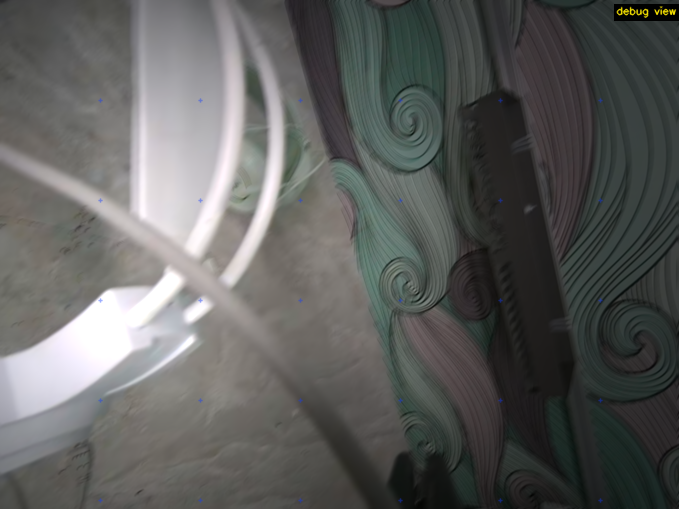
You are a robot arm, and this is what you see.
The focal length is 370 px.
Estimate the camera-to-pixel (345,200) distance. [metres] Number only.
0.81
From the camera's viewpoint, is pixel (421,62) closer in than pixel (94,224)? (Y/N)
N
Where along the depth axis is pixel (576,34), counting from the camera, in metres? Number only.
0.49
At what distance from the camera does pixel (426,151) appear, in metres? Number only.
0.68
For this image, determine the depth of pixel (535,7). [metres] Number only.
0.52
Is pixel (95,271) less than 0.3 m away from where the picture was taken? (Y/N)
N
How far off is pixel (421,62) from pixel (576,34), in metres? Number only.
0.26
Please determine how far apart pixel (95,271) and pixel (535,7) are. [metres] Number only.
0.67
